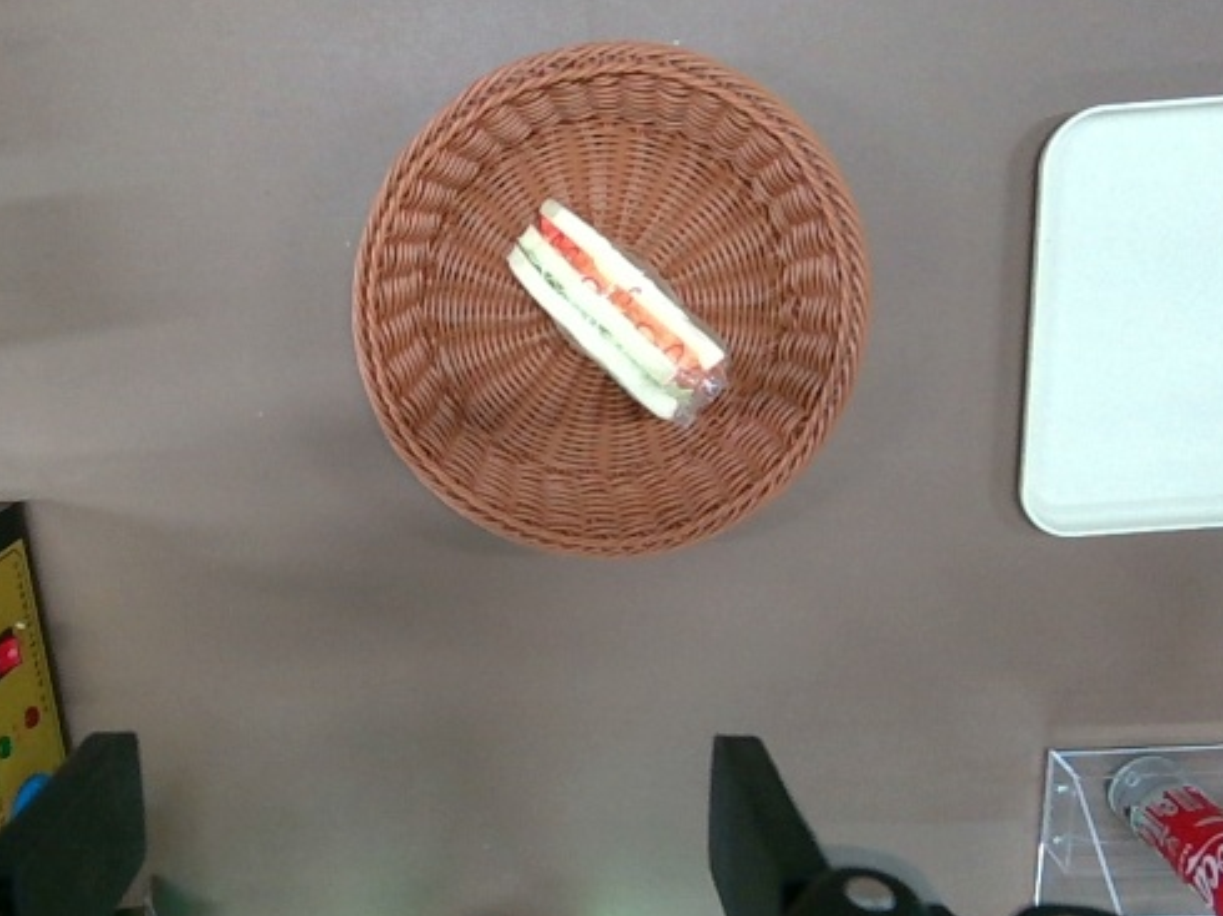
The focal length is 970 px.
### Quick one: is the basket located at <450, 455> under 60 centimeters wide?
yes

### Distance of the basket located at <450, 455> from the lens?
59.3 centimeters

